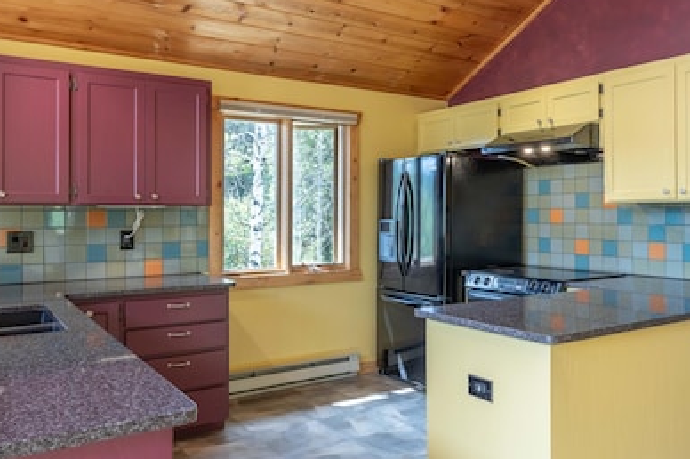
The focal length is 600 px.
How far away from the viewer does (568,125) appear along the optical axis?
3.52 meters

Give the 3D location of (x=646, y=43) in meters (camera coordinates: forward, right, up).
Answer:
(3.42, 1.80, 1.11)

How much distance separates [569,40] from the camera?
389cm

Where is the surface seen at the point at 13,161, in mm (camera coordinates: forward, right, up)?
(3194, -1654, 349)

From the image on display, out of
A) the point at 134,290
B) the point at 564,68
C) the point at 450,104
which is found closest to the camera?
the point at 134,290

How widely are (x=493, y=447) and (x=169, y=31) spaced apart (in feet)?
9.62

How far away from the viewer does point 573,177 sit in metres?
3.93

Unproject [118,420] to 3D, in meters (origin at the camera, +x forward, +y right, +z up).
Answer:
(1.23, -0.43, -0.37)

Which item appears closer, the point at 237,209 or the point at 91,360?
the point at 91,360

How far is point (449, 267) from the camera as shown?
3.98m

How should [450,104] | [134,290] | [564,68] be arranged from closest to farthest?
[134,290], [564,68], [450,104]

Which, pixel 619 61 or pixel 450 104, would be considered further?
pixel 450 104

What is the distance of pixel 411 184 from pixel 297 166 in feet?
2.85

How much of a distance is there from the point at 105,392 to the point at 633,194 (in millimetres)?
2769

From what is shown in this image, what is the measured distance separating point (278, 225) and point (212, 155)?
700mm

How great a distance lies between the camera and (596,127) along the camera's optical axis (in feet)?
11.1

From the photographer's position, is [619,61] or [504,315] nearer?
[504,315]

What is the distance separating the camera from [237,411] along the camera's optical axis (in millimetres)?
3848

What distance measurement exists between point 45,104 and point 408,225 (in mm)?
2315

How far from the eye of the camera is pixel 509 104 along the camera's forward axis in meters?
3.96

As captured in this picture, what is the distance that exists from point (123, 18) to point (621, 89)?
9.21 ft

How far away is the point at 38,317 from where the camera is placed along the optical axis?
2.85 meters

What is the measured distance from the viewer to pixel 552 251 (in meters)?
4.09
